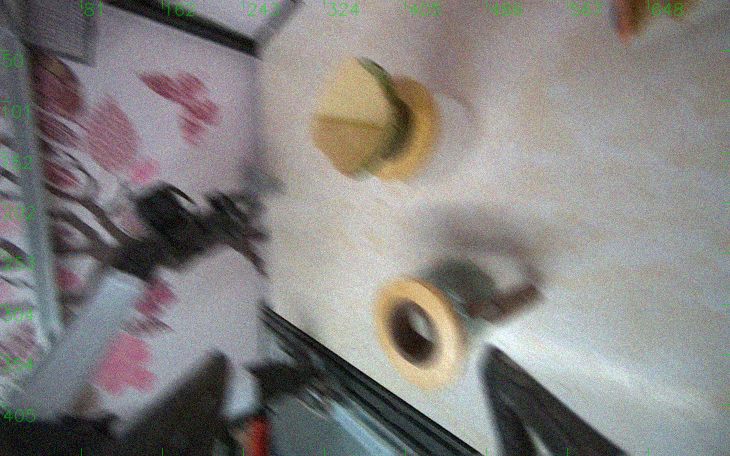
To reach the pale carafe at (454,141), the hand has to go right.
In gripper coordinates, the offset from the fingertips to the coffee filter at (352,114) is zero centimetres to the right, six centimetres up and twenty-two centimetres forward.
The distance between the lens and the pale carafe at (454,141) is twenty-eight centimetres.
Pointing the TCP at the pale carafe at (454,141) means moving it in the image up.
